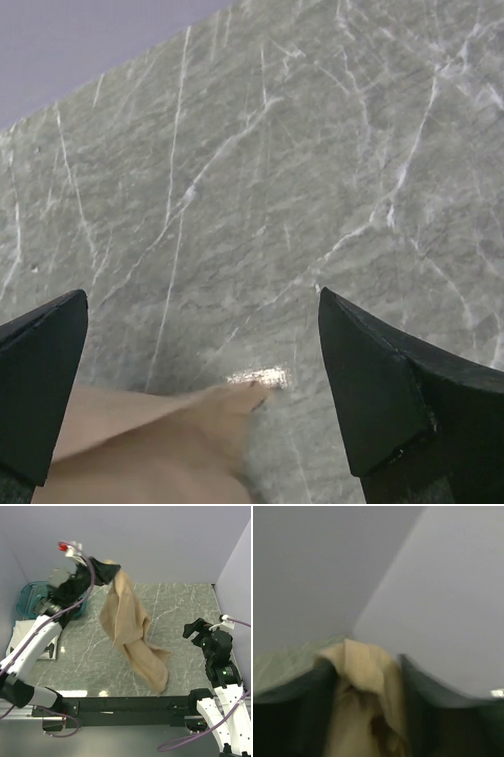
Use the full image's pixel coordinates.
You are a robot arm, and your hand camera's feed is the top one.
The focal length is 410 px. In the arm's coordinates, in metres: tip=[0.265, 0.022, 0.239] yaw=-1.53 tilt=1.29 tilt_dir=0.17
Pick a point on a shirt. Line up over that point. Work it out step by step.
Shirt: pixel (144, 441)
Where the gripper would land: (329, 367)
Offset right in the image ≈ -0.153 m
Offset up in the image ≈ -0.060 m
Image right, in the arm's axes = (cos(yaw), sin(yaw)) = (cos(-1.53), sin(-1.53)) = (0.041, -0.999)
Image up, in the arm's axes = (-sin(yaw), cos(yaw)) = (0.999, 0.041)
Move = offset right × image right + offset up × image up = -0.153 × (0.041, -0.999) + (-0.060) × (0.999, 0.041) = (-0.066, 0.150) m
Target = tip + move = (0.265, 0.022) + (-0.066, 0.150) = (0.199, 0.172) m
Length of the move = √((-0.066)² + 0.150²) = 0.164 m
Lined up to begin with (within 0.02 m)? 0.164 ≥ 0.02, so no
